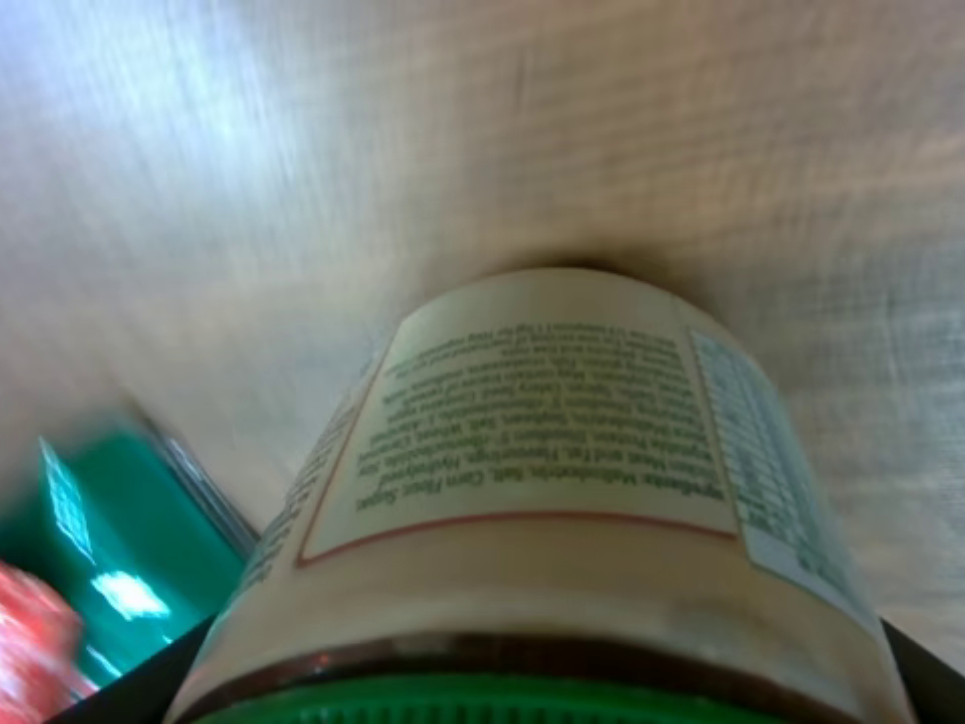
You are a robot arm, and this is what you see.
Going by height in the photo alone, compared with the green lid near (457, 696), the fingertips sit higher.
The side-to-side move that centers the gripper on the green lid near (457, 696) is 6 mm left.
